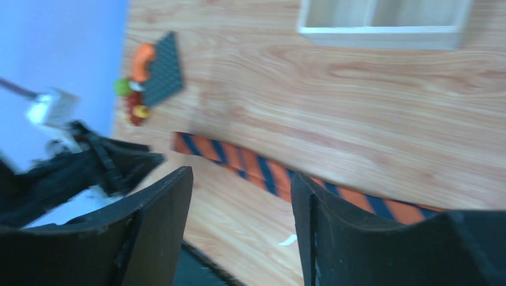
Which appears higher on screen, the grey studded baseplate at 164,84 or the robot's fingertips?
the grey studded baseplate at 164,84
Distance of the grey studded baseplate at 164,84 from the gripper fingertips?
0.45 meters
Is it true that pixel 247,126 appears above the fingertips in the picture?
yes
